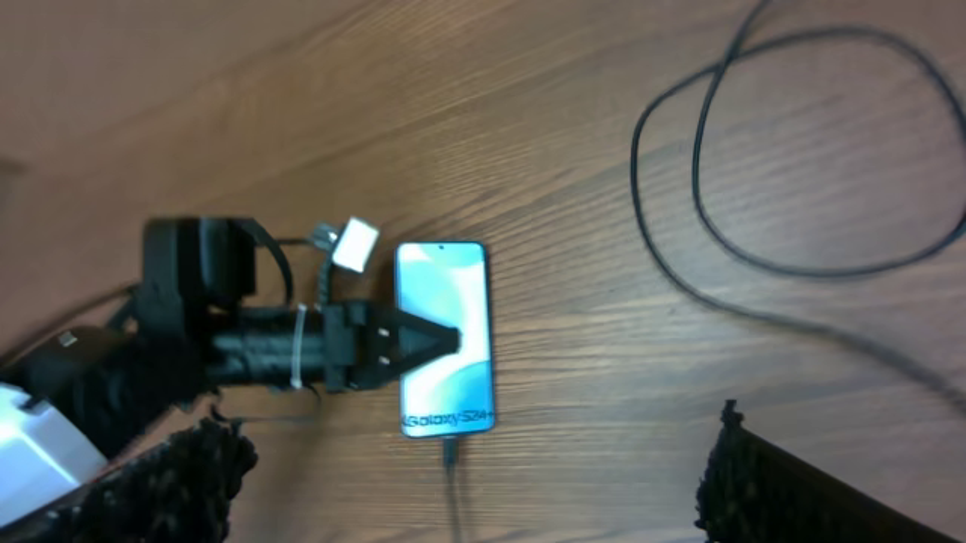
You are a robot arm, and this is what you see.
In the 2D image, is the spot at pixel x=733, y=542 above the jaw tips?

Nope.

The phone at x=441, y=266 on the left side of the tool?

Yep.

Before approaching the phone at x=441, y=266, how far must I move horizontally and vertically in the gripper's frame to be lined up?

0.035 meters left, then 0.104 meters down.

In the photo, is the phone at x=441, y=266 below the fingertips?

Nope.

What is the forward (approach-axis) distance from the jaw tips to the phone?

0.318 meters.

